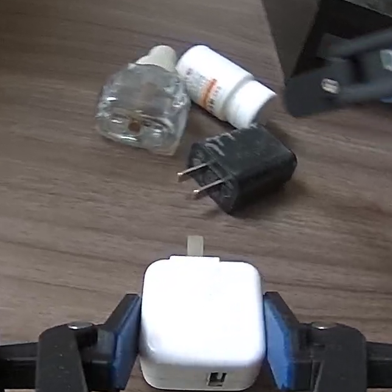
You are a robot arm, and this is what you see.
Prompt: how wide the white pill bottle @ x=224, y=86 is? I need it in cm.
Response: 3.3 cm

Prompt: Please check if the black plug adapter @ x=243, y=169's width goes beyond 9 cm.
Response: no

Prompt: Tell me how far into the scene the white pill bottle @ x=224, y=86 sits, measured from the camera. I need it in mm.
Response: 250 mm

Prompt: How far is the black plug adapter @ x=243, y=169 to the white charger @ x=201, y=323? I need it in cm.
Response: 9.5 cm

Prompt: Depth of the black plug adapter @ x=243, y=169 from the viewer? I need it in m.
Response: 0.213 m

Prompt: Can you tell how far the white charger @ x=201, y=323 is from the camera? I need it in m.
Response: 0.136 m

